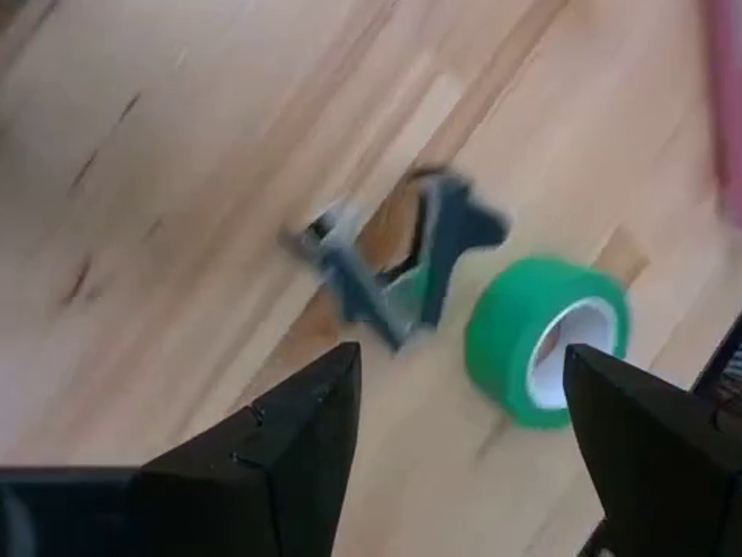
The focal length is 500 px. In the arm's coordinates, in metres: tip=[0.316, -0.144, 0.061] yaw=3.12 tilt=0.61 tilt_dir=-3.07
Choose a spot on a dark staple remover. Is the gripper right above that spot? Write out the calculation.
Dark staple remover: pixel (404, 269)
Spot straight below the gripper: (373, 318)
Offset right in the picture ≈ 0.011 m
Offset up in the picture ≈ 0.011 m
Picture right, in the arm's axes = (cos(yaw), sin(yaw)) = (cos(3.12), sin(3.12)) = (-1.000, 0.022)
Picture up, in the arm's axes = (-sin(yaw), cos(yaw)) = (-0.022, -1.000)
Move = offset right × picture right + offset up × picture up = 0.011 × (-1.000, 0.022) + 0.011 × (-0.022, -1.000) = (-0.011, -0.011) m
New position = tip + move = (0.316, -0.144) + (-0.011, -0.011) = (0.305, -0.155) m
Distance to move = √((-0.011)² + (-0.011)²) = 0.016 m
Lined up (within 0.02 m)? 0.016 < 0.02, so yes
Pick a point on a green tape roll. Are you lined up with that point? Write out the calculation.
Green tape roll: pixel (546, 336)
Spot straight below the gripper: (373, 318)
Offset right in the picture ≈ 0.068 m
Offset up in the picture ≈ -0.022 m
Picture right, in the arm's axes = (cos(yaw), sin(yaw)) = (cos(3.12), sin(3.12)) = (-1.000, 0.022)
Picture up, in the arm's axes = (-sin(yaw), cos(yaw)) = (-0.022, -1.000)
Move = offset right × picture right + offset up × picture up = 0.068 × (-1.000, 0.022) + (-0.022) × (-0.022, -1.000) = (-0.068, 0.023) m
New position = tip + move = (0.316, -0.144) + (-0.068, 0.023) = (0.248, -0.121) m
Distance to move = √((-0.068)² + 0.023²) = 0.072 m
Lined up (within 0.02 m)? 0.072 ≥ 0.02, so no
